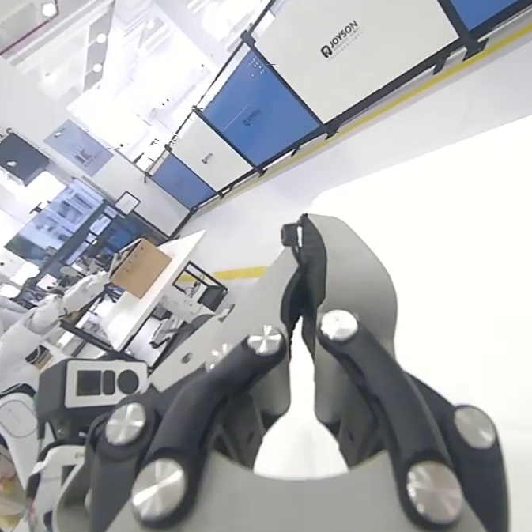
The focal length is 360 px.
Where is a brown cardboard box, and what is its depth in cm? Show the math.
Location: (137, 273)
Edge pixels: (124, 289), (156, 247)
Size in the image = sqrt((156 - 124)^2 + (289 - 247)^2) = 53 px
Physical size: about 23.6 cm
Depth = focal length * physical size / size in the image = 360 * 23.6 / 53 = 160.3 cm
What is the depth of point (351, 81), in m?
2.696
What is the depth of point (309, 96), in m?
2.976
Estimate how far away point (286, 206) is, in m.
2.811
